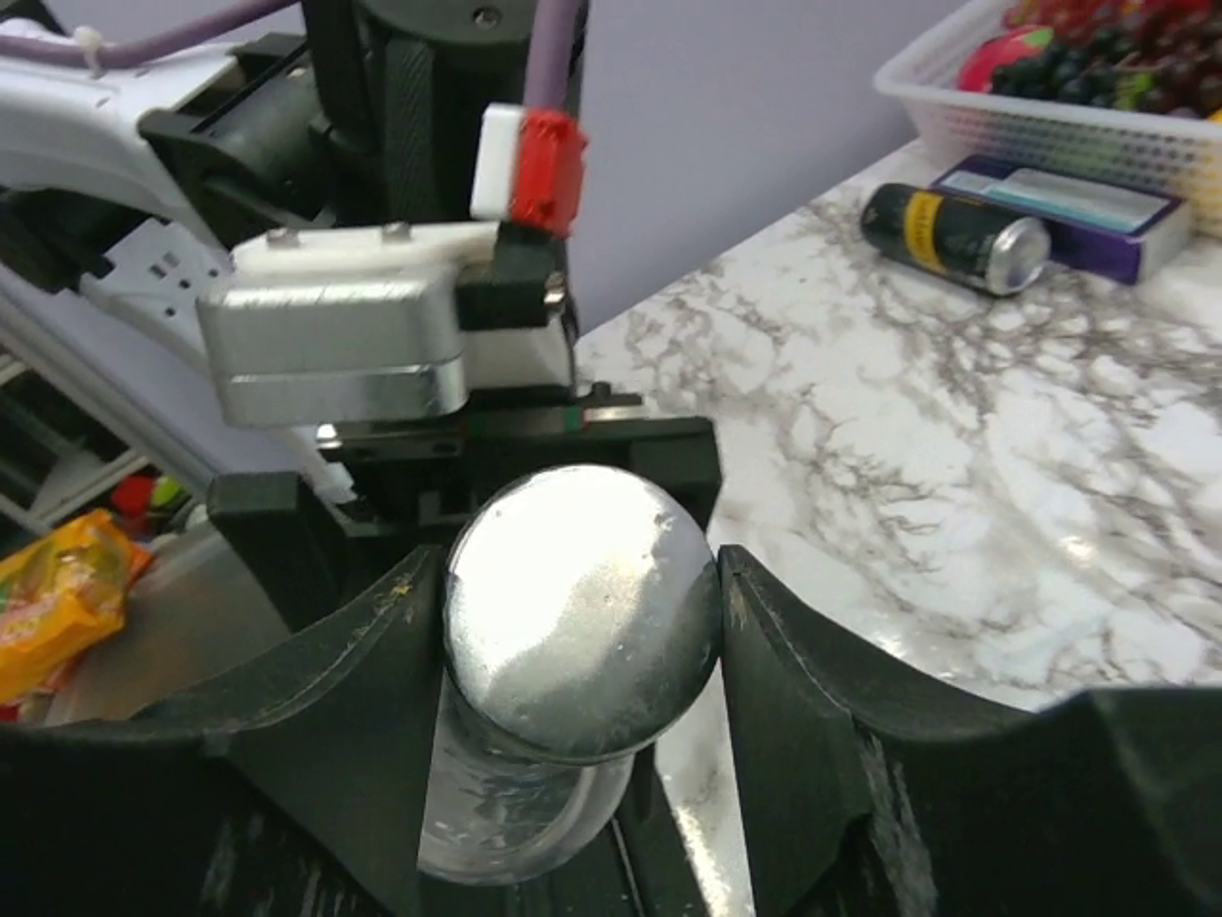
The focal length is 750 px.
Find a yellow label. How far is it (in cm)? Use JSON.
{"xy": [923, 209], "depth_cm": 58.0}
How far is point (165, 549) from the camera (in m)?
0.874
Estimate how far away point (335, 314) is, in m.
0.118
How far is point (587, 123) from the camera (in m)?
0.699
